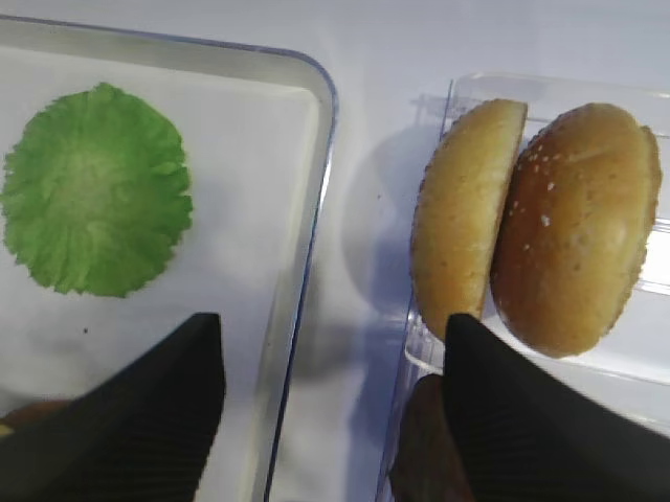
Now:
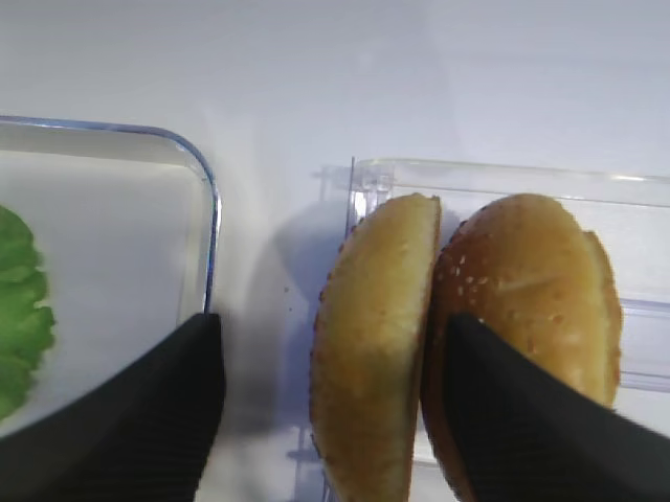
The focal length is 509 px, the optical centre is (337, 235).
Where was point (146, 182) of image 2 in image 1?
[273, 101]
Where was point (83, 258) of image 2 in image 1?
[219, 159]
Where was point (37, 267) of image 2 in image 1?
[183, 164]
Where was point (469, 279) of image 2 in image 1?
[545, 158]
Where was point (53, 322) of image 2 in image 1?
[192, 208]
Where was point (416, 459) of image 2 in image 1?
hidden
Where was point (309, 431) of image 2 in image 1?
[388, 313]
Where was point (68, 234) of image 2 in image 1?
[209, 139]
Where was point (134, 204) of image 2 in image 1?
[263, 118]
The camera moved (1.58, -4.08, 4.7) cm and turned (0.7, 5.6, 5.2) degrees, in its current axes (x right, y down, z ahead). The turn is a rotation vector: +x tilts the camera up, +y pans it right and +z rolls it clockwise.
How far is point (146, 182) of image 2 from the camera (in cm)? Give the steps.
Same point in image 1: (273, 101)
Lens distortion: small
Corrected for the turn = (273, 101) rotated by (-0.7, -5.6, -5.2) degrees = (210, 114)
Shift in y = 114 − 182 = -68 px
Pixels from centre = 114 − 235 = -121 px
Depth = (focal length × move down − pixels from centre × move ahead) ÷ shift = (509 × (-4.08) − (-121) × 4.7) ÷ (-68) = (-2076.72 − (-568.7)) ÷ (-68) = -1508.02 ÷ (-68) = 22.2 cm
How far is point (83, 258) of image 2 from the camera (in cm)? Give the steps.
Same point in image 1: (219, 159)
Lens distortion: small
Corrected for the turn = (219, 159) rotated by (-0.7, -5.6, -5.2) degrees = (159, 177)
Shift in y = 177 − 258 = -81 px
Pixels from centre = 177 − 235 = -58 px
Depth = (focal length × move down − pixels from centre × move ahead) ÷ shift = (509 × (-4.08) − (-58) × 4.7) ÷ (-81) = (-2076.72 − (-272.6)) ÷ (-81) = -1804.12 ÷ (-81) = 22.3 cm
